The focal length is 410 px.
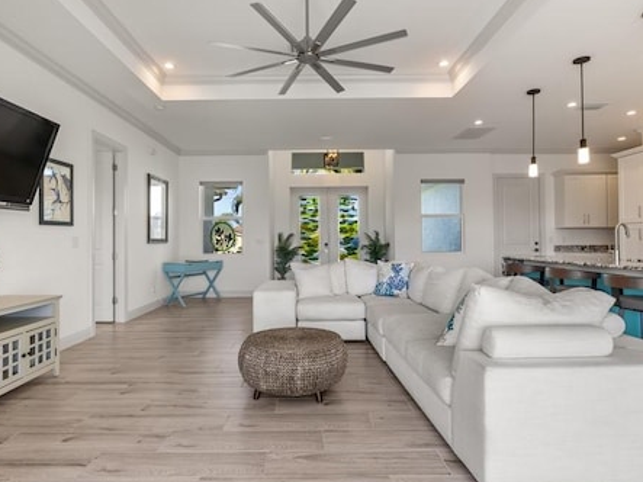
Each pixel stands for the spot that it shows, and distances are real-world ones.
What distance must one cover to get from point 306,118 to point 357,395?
3606 mm

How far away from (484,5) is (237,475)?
354 centimetres

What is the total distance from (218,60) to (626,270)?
157 inches

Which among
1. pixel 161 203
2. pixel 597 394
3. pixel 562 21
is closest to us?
pixel 597 394

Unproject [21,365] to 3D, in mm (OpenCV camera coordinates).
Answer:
(-2003, 822, 2638)

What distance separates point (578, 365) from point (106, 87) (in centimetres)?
448

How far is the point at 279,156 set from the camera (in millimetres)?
7998

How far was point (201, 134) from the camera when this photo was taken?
234 inches

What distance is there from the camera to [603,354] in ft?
5.80

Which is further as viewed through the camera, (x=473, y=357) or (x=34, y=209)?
(x=34, y=209)

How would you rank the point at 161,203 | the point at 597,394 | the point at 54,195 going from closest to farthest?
1. the point at 597,394
2. the point at 54,195
3. the point at 161,203

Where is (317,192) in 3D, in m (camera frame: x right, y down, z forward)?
(-0.11, -1.02, 8.40)

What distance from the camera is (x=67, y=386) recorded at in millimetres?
2898

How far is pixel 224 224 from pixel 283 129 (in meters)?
2.56

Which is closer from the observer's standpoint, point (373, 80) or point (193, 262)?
point (373, 80)

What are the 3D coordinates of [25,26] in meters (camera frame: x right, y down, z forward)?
(-2.15, -1.56, 2.82)

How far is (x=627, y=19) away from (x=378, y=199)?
557 centimetres

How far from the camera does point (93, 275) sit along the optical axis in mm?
4737

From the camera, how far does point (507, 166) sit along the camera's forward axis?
7.38m

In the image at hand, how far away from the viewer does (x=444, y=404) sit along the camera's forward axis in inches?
79.4

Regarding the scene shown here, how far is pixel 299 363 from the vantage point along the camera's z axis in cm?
249

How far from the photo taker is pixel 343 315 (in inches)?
159
